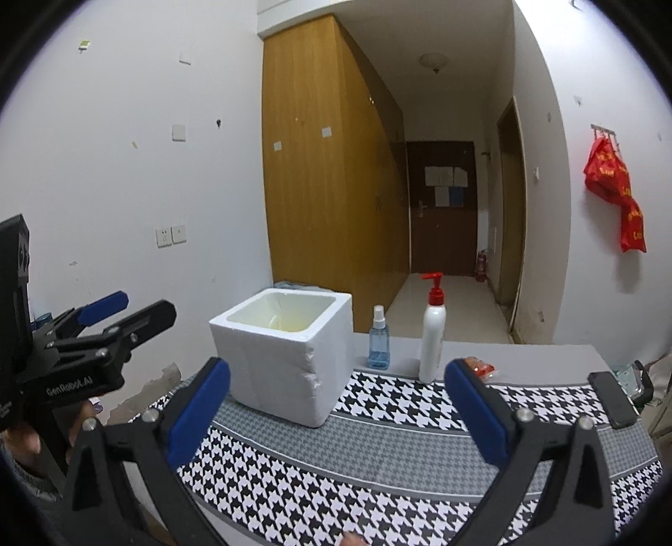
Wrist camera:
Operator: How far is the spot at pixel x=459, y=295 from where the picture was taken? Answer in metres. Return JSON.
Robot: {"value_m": 2.889}
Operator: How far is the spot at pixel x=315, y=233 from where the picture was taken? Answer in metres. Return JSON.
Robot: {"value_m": 1.583}
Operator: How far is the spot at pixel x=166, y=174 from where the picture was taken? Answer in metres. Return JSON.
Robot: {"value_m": 0.941}
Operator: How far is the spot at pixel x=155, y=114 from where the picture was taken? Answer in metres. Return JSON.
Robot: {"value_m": 0.781}
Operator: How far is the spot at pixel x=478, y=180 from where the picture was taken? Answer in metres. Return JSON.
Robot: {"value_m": 3.108}
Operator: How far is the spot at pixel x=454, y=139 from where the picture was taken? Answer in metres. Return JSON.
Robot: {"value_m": 3.050}
